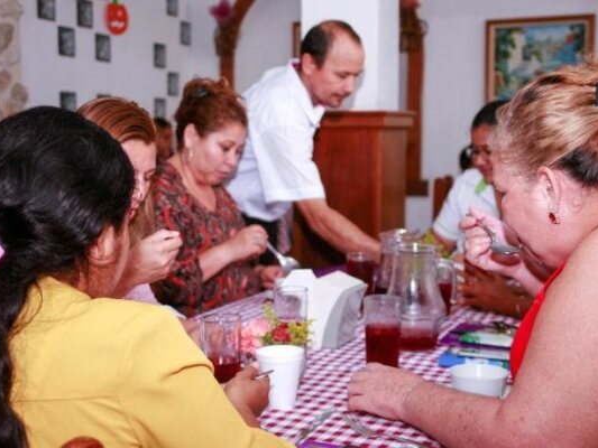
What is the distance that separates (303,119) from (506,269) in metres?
1.64

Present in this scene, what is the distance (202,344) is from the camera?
1.74 metres

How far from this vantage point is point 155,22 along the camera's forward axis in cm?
673

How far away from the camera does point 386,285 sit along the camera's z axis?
2556mm

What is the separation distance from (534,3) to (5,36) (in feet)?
13.0

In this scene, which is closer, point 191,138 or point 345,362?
point 345,362

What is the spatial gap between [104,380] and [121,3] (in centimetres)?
570

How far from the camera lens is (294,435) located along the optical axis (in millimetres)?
1499

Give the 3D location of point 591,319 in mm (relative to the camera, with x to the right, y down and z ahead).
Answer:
(431, 141, 1233)

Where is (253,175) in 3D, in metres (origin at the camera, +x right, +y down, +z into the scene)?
(-0.21, -0.22, 3.74)

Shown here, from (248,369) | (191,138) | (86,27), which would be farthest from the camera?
(86,27)

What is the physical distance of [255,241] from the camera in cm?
277

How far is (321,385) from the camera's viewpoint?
5.84ft

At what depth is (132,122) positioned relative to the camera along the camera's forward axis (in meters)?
2.14

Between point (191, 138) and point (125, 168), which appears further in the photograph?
point (191, 138)

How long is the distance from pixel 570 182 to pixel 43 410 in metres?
0.89

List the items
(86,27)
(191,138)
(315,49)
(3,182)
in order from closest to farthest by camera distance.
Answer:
(3,182)
(191,138)
(315,49)
(86,27)

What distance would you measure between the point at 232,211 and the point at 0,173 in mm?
2000

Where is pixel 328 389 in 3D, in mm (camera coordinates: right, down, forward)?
(61, 348, 1758)

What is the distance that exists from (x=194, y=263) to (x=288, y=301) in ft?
2.41

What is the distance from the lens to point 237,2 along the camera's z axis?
23.5 ft

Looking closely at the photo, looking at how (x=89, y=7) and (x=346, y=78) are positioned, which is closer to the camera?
(x=346, y=78)

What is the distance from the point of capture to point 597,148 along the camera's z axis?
1.35 meters
